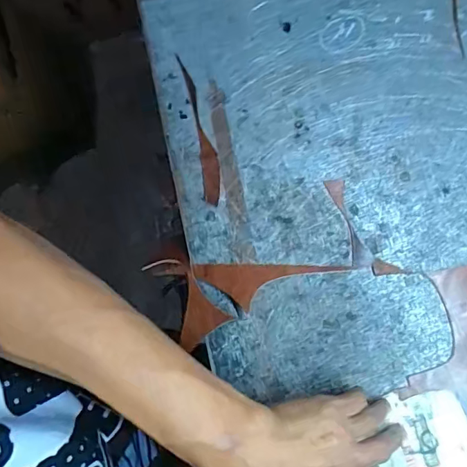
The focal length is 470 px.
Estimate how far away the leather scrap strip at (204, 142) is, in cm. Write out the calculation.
Edges: (177, 55), (207, 203)
Actual size: about 14.4 cm
Size in pixels = sqrt((207 - 177)^2 + (203 - 55)^2) = 151 px
Depth = focal length * actual size / size in pixels = 470 * 14.4 / 151 = 44.8 cm
